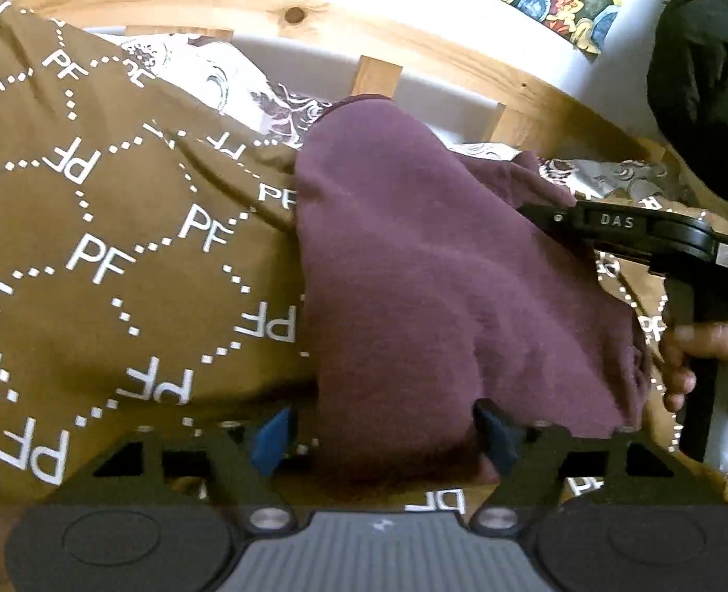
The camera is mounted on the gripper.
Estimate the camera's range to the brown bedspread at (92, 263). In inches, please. 6.4
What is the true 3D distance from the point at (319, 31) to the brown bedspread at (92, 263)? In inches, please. 12.6
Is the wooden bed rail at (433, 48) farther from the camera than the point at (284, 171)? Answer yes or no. yes
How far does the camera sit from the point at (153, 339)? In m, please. 0.164
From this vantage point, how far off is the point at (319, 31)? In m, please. 0.333
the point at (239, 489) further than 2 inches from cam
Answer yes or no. yes
